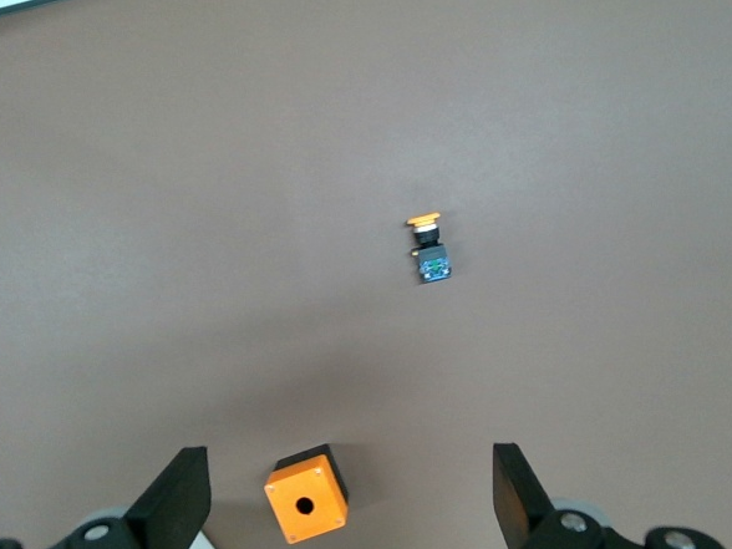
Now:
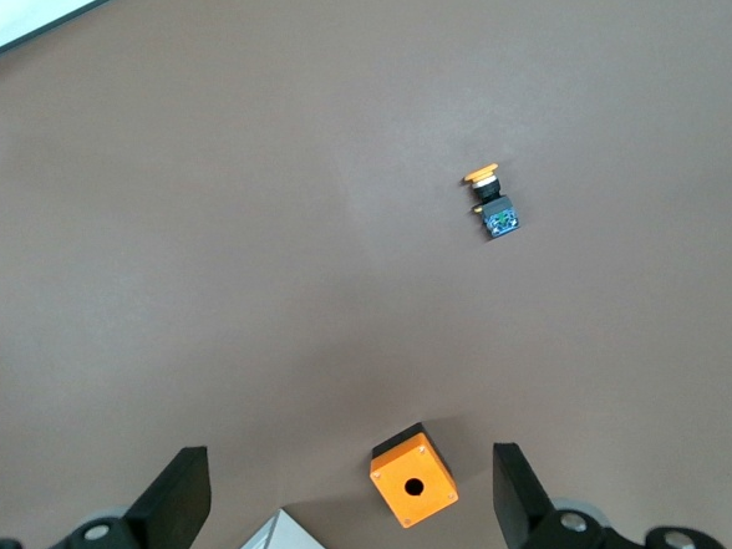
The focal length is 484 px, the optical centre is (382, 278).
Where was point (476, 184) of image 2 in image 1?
[416, 229]
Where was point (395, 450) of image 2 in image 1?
[294, 466]
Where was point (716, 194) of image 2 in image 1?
[642, 280]
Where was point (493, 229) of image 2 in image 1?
[425, 274]
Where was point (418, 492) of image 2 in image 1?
[308, 511]
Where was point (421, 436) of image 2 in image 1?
[322, 458]
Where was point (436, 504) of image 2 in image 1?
[322, 526]
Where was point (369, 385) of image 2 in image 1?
[284, 399]
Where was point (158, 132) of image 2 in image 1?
[127, 122]
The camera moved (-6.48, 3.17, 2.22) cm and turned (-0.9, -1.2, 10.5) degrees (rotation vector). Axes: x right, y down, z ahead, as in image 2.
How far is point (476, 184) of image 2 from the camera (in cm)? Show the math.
Match in image 1: (416, 229)
Lens distortion: small
Corrected for the turn = (416, 229) rotated by (0.9, 1.2, -10.5) degrees = (416, 215)
Parallax in x = 416 - 476 = -60 px
Pixels from centre = 416 - 382 = 34 px
Depth = (focal length * move right - pixels from centre * move ahead) / parallax = (484 * (-6.48) - 34 * 2.22) / (-60) = (-3136.32 - 75.48) / (-60) = -3211.8 / (-60) = 53.5 cm
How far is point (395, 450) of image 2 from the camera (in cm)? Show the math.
Match in image 1: (294, 466)
Lens distortion: small
Corrected for the turn = (294, 466) rotated by (0.9, 1.2, -10.5) degrees = (340, 469)
Parallax in x = 340 - 395 = -55 px
Pixels from centre = 340 - 382 = -42 px
Depth = (focal length * move right - pixels from centre * move ahead) / parallax = (484 * (-6.48) - (-42) * 2.22) / (-55) = (-3136.32 - (-93.24)) / (-55) = -3043.08 / (-55) = 55.3 cm
